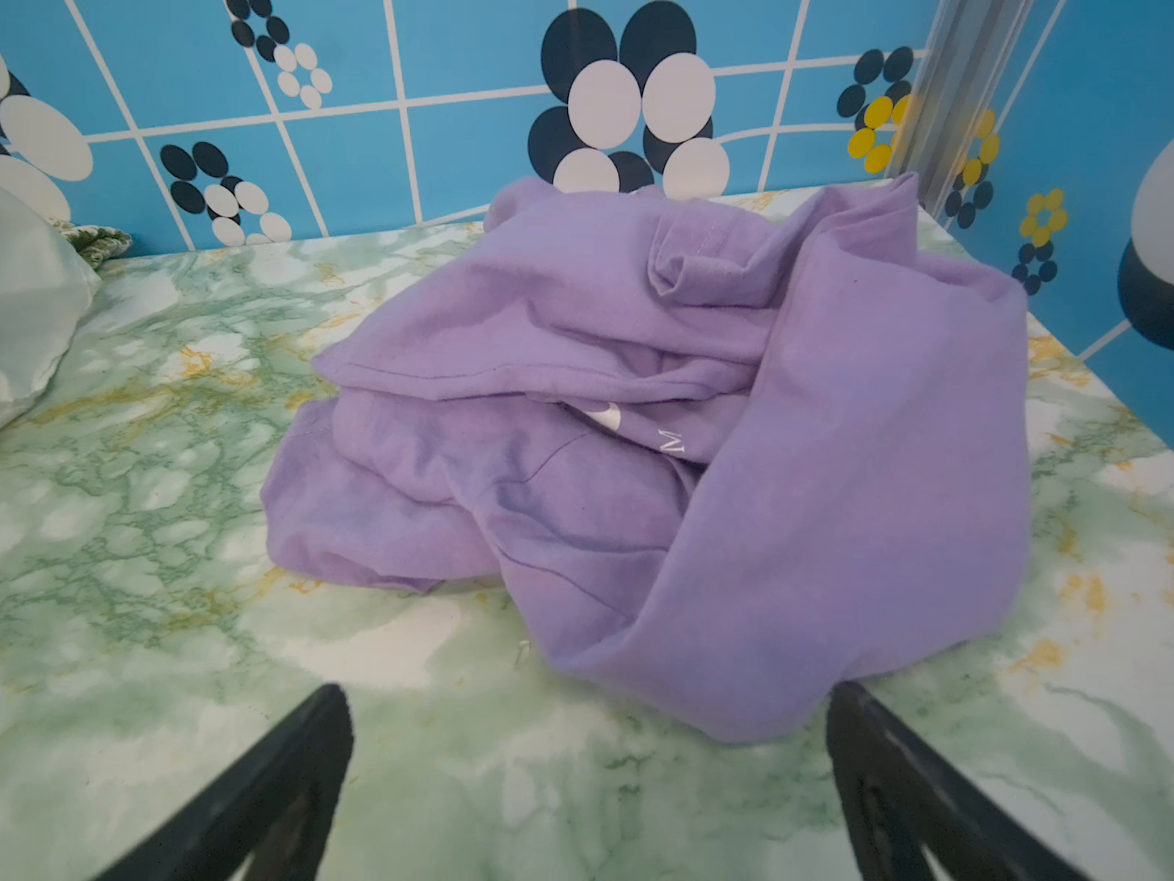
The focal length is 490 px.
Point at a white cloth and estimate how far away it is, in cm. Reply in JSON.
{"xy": [6, 313], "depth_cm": 28.3}
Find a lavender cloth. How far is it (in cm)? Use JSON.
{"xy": [803, 356], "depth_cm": 16.7}
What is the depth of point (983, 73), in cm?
34.5
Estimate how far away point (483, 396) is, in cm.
20.8
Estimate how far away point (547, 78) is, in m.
0.364
